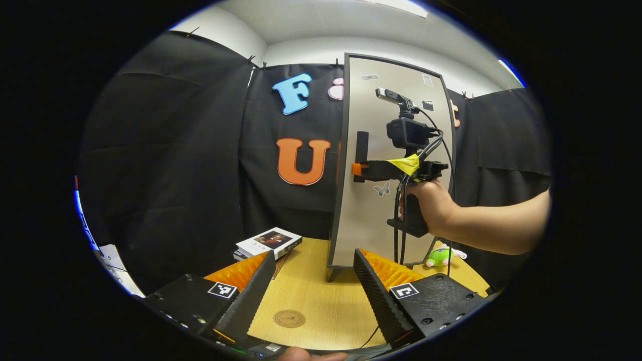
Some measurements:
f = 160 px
Query: Which of the two, point (x=350, y=181) or point (x=223, y=135), is further from the camera?
Result: point (x=223, y=135)
Query: What's the camera's distance to point (x=238, y=74)? Give it in mm. Just the number.
Result: 676
Query: Give the range difference of point (x=392, y=153) relative to point (x=433, y=194). Give it in mm. Just the number.
Result: 193
Query: Please tell me the depth of point (x=307, y=187) as seen from the camera. Give it in mm. Just the number.
Result: 856
Query: I'd like the distance from the camera to point (x=255, y=199). Give it in mm. Just the number.
Result: 895
